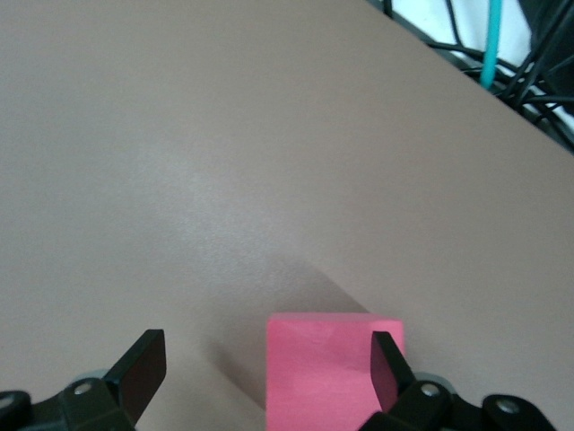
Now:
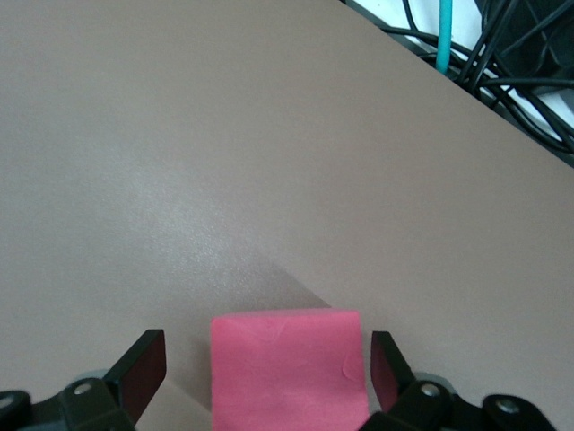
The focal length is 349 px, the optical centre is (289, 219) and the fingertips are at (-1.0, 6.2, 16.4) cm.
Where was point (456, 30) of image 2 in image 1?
[502, 46]
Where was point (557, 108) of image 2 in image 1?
out of view
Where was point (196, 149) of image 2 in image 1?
[247, 158]
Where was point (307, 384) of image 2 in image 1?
[353, 384]
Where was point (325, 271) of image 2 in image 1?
[364, 278]
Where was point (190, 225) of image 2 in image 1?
[240, 230]
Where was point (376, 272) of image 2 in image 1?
[413, 281]
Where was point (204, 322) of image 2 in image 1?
[251, 320]
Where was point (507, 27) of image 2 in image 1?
[556, 46]
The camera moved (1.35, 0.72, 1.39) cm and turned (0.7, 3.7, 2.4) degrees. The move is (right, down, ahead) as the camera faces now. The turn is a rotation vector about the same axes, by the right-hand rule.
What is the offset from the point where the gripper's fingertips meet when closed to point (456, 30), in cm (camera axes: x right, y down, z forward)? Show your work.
In image 1: (502, 46)
Lens distortion: small
Without the rotation = (502, 46) rotated by (-0.7, -3.7, -2.4) degrees = (464, 49)
Shift in y = 49 − 30 = 19 px
Pixels from centre = 49 − 219 = -170 px
Depth = (focal length × move down − pixels from centre × move ahead) ÷ shift = (349 × 0.72 − (-170) × 1.39) ÷ 19 = (251.28 − (-236.3)) ÷ 19 = 487.58 ÷ 19 = 25.7 cm
Right of the camera ≈ 12.4 cm
Down from the camera ≈ -14.1 cm
From the fingertips = (right, down, depth) − fingertips = (12.4, -14.1, 25.7) − (-1.0, 6.2, 16.4) = (13.4, -20.3, 9.3) cm
Between the fingers? no
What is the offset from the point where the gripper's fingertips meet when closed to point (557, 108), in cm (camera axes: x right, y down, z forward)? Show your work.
In image 1: out of view, so can't triangulate
Estimated depth ≈ 24.8 cm
Right of the camera ≈ 19.3 cm
Down from the camera ≈ -8.0 cm
From the fingertips = (right, down, depth) − fingertips = (19.3, -8.0, 24.8) − (-1.0, 6.2, 16.4) = (20.3, -14.2, 8.4) cm
Between the fingers? no
